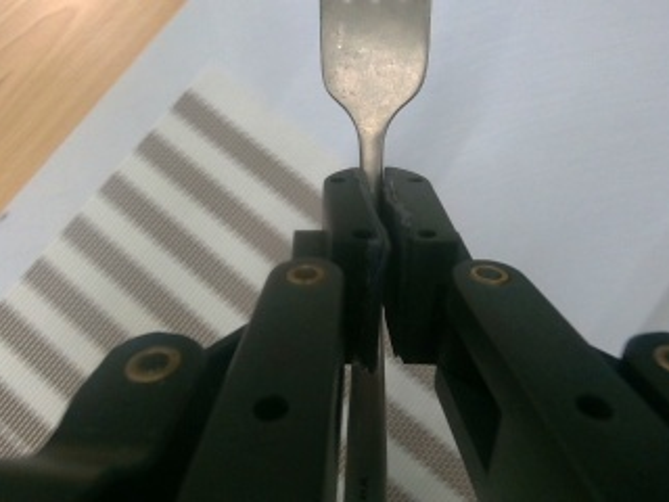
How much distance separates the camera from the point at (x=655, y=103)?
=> Around 7.1 inches.
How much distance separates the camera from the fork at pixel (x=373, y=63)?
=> Around 4.3 inches.
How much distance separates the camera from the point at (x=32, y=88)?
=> Around 7.7 inches.
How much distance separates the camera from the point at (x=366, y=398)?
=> Around 3.7 inches.
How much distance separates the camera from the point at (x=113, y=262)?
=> Around 7.2 inches.
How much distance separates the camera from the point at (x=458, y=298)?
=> Around 3.0 inches.
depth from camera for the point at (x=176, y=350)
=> Somewhere near 2.6 inches.
